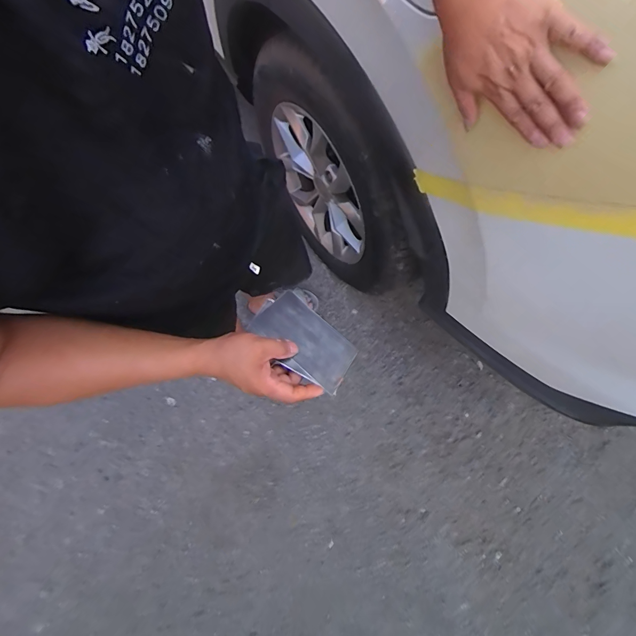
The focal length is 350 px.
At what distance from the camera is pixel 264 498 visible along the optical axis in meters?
1.224

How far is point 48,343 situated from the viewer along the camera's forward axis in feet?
1.158

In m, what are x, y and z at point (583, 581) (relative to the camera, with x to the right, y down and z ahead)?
(0.857, 0.848, 1.140)

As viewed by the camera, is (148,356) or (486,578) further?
(486,578)

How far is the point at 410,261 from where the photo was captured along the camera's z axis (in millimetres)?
840

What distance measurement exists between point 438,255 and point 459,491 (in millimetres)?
942

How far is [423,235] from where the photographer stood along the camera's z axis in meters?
0.649

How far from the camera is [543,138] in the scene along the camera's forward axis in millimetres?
362

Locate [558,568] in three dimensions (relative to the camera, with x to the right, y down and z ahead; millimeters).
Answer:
(783, 815, 1150)

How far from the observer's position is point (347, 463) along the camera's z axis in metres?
1.217

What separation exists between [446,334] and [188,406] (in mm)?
1016

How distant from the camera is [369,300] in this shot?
139.2 centimetres

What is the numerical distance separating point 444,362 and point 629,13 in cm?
117.4

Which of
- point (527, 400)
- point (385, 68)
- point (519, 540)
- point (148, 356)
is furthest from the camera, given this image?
point (527, 400)

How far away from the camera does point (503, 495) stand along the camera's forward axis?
1.220 metres

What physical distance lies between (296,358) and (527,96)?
372 millimetres

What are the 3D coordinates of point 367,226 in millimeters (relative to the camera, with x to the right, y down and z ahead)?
(121, -224, 866)

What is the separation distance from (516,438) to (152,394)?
1.329 meters

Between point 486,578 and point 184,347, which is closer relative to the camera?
point 184,347

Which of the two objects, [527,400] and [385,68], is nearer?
[385,68]

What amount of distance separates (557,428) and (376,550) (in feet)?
2.628

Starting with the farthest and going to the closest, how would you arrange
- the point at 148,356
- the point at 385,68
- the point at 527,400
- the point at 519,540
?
1. the point at 527,400
2. the point at 519,540
3. the point at 385,68
4. the point at 148,356

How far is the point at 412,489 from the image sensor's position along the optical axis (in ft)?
3.978
